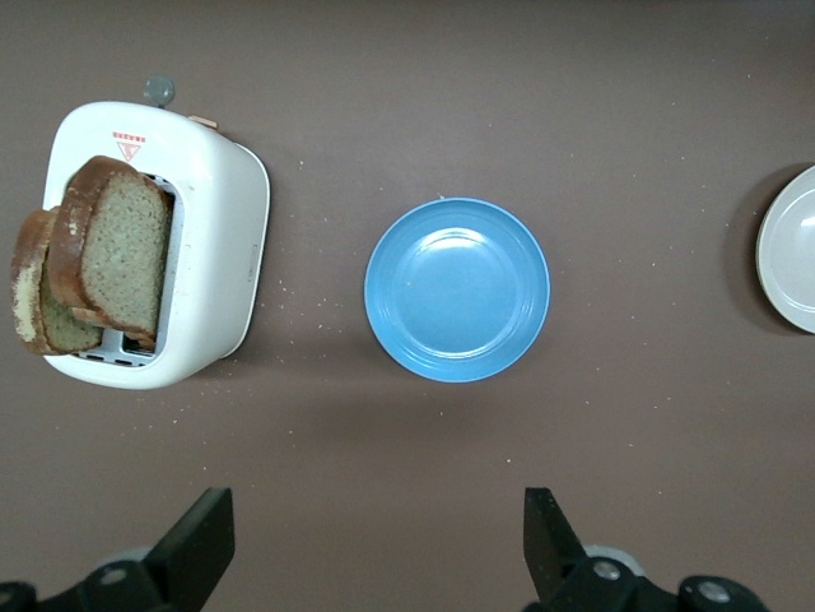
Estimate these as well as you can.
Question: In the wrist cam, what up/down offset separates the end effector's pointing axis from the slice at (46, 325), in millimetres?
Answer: Up 39 mm.

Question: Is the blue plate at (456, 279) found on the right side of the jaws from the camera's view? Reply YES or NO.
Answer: YES.

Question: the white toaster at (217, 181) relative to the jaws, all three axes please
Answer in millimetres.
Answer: Left 141 mm, up 143 mm and forward 230 mm.

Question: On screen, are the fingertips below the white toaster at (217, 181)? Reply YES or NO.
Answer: YES.

